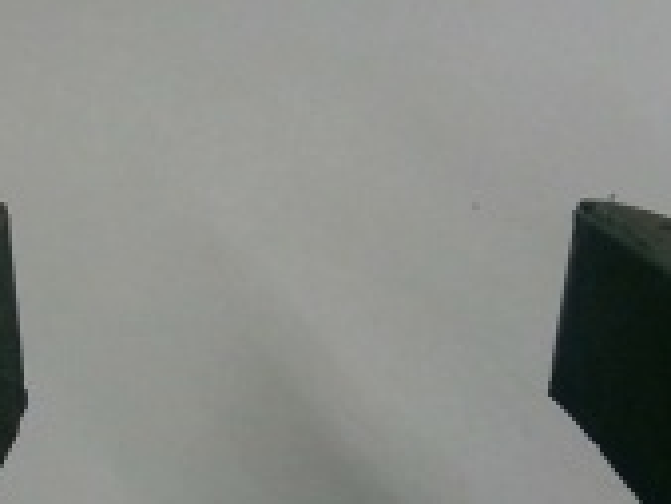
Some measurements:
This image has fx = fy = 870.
The camera sees the point at 136,5 at a depth of 21.3 cm.
The depth of the point at 180,359 is 16.1 cm.
The depth of the point at 240,406 is 15.6 cm.
Seen from the camera, the point at 339,319 lies at a depth of 16.8 cm.
Between the point at 339,319 and the point at 180,359, the distance is 3.1 cm.
Relative to the camera, the point at 204,390 sits at a depth of 15.8 cm.
